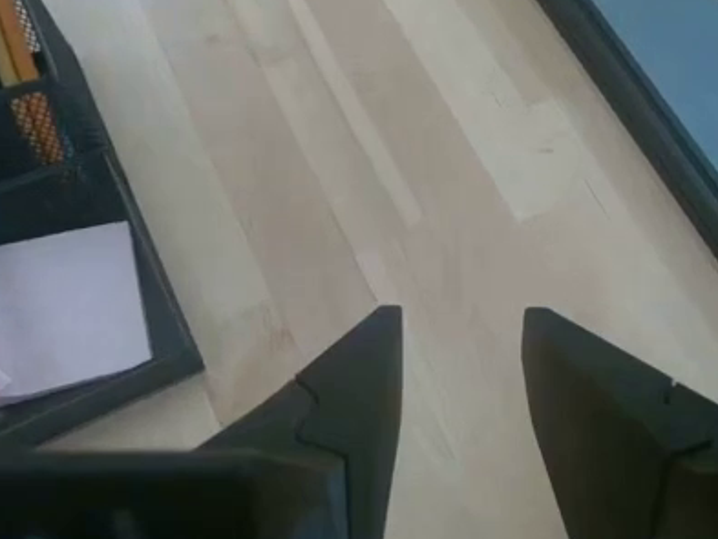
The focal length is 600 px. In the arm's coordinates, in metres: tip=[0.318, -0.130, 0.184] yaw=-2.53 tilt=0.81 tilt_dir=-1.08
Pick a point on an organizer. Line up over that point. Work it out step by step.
Organizer: at (44, 189)
Going straight down, the gripper lands at: (381, 459)
Offset right in the picture ≈ -0.156 m
Offset up in the picture ≈ 0.106 m
Picture right, in the arm's axes = (cos(yaw), sin(yaw)) = (cos(-2.53), sin(-2.53)) = (-0.819, -0.574)
Picture up, in the arm's axes = (-sin(yaw), cos(yaw)) = (0.574, -0.819)
Move = offset right * picture right + offset up * picture up = -0.156 * (-0.819, -0.574) + 0.106 * (0.574, -0.819) = (0.189, 0.003) m
Target = tip + move = (0.318, -0.130) + (0.189, 0.003) = (0.507, -0.127) m
Length of the move = sqrt(0.189^2 + 0.003^2) = 0.189 m
Lined up already (within 0.02 m)? 0.189 >= 0.02, so no
